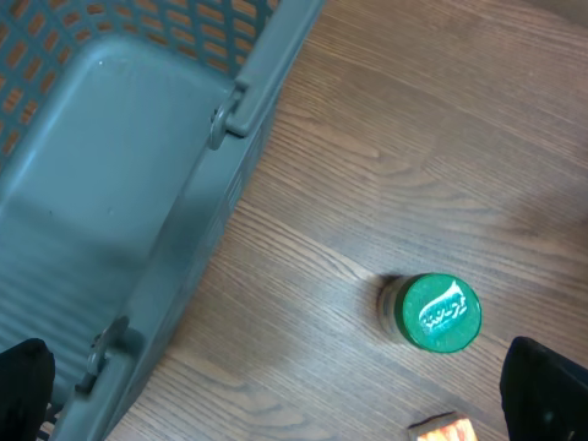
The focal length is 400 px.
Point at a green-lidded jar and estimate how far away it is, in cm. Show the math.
Location: (428, 301)
Opposite edges: (430, 273), (430, 350)
Span in pixels = 350 - 273 = 77 px
Actual span ~ 6.2 cm
Depth = focal length * actual span / span in pixels = 400 * 6.2 / 77 = 32.2 cm
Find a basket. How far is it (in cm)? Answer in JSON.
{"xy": [74, 114], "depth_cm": 44.4}
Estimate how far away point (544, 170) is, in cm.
43.2
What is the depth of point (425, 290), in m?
0.33
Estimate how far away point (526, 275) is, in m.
0.41
